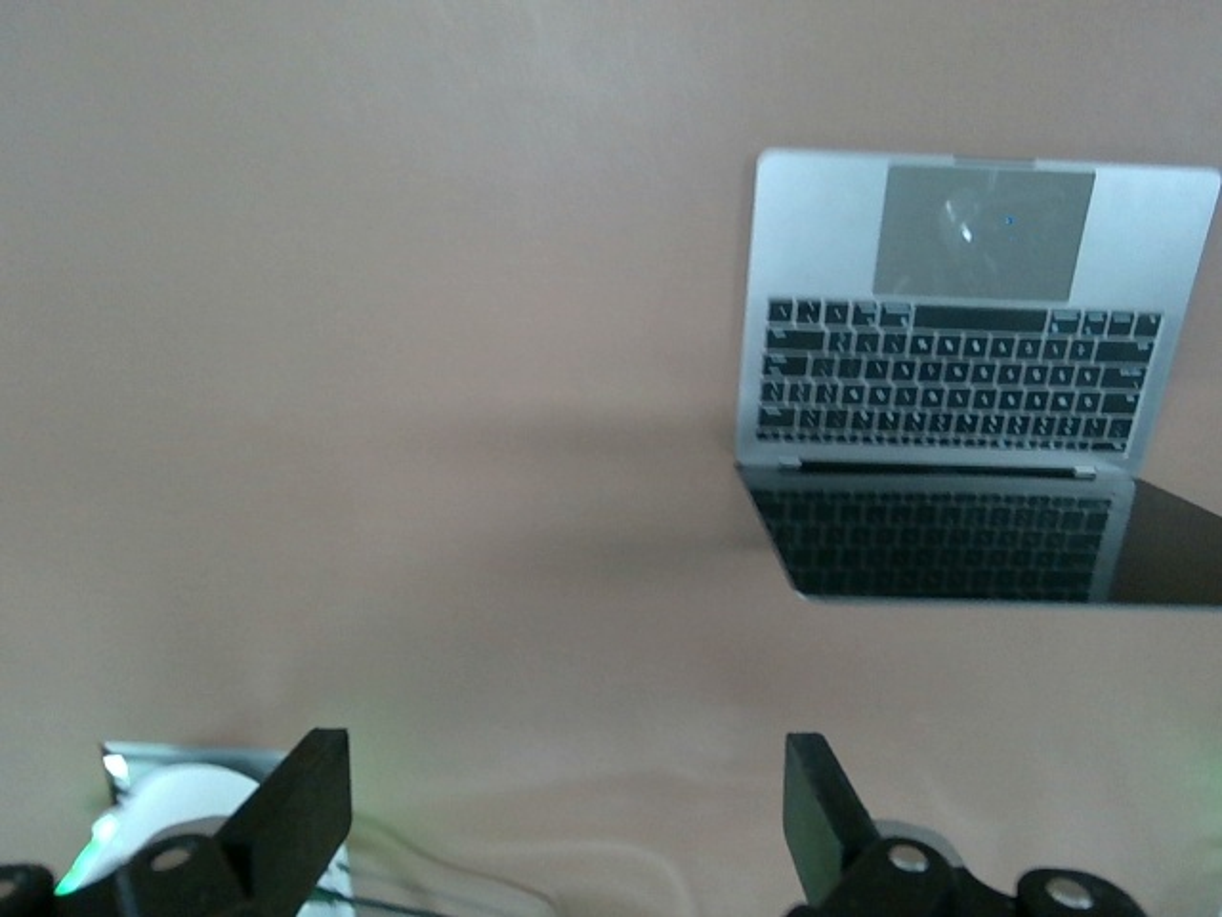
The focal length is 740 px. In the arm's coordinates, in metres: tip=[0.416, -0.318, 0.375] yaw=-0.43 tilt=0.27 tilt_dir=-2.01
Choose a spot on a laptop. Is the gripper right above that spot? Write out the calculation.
Laptop: pixel (953, 363)
Spot straight below the gripper: (601, 366)
Error right in the image ≈ 0.245 m
Error up in the image ≈ -0.001 m
Image right, in the arm's axes = (cos(yaw), sin(yaw)) = (cos(-0.43), sin(-0.43)) = (0.909, -0.417)
Image up, in the arm's axes = (-sin(yaw), cos(yaw)) = (0.417, 0.909)
Move = error right × image right + error up × image up = 0.245 × (0.909, -0.417) + (-0.001) × (0.417, 0.909) = (0.222, -0.103) m
Goal = tip + move = (0.416, -0.318) + (0.222, -0.103) = (0.638, -0.421) m
Length of the move = √(0.222² + (-0.103)²) = 0.245 m
Lined up (within 0.02 m)? 0.245 ≥ 0.02, so no
